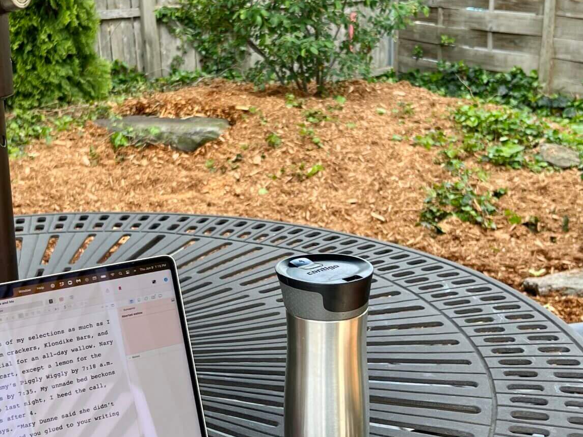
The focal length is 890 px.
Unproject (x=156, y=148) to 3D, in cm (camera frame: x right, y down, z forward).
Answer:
(-72, -37, 472)

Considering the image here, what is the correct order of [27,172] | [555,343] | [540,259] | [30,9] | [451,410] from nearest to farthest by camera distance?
[451,410] < [555,343] < [540,259] < [27,172] < [30,9]

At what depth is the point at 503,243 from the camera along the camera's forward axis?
3.64m

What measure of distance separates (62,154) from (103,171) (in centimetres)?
38

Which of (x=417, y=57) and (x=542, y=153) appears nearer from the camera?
(x=542, y=153)

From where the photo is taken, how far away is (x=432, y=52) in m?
6.84

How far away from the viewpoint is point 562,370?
1.14 metres

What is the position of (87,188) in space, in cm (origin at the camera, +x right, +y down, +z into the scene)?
(-100, -15, 434)

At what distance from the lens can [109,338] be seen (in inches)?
32.3

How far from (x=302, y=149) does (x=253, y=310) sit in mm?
3340

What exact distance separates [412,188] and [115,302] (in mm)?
3470

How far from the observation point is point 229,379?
1.10m

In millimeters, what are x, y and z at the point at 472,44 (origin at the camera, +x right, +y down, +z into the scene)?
(1291, -1244, 6554)

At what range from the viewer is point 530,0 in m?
6.12

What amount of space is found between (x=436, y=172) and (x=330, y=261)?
3.58m

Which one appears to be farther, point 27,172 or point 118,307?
point 27,172

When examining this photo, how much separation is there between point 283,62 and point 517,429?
15.3 ft

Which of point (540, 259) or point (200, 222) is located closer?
point (200, 222)

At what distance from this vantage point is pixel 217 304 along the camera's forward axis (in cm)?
133

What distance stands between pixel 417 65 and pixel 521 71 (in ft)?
3.17

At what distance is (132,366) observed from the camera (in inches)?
32.4

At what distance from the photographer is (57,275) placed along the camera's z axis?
2.63 ft

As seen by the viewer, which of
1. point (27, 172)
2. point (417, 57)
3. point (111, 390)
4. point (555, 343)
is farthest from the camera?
point (417, 57)
